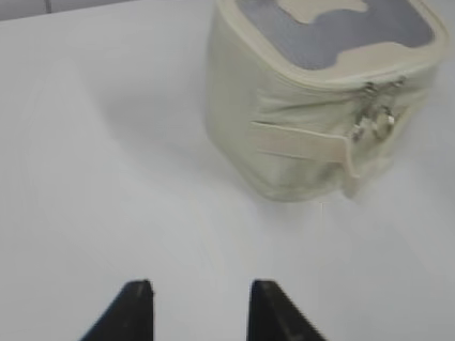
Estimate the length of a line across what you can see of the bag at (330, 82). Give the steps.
Physical size: about 17.9 cm
Edges: (208, 82), (431, 82)
Size in pixels = 431 - 208 = 223 px
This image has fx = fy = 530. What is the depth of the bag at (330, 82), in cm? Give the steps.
Distance from the camera = focal length * physical size / size in pixels = 530 * 17.9 / 223 = 42.5 cm
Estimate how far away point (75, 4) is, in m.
0.708
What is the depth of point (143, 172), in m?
0.483
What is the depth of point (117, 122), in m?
0.529
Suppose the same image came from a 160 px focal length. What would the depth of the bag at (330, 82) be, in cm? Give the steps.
Distance from the camera = focal length * physical size / size in pixels = 160 * 17.9 / 223 = 12.8 cm
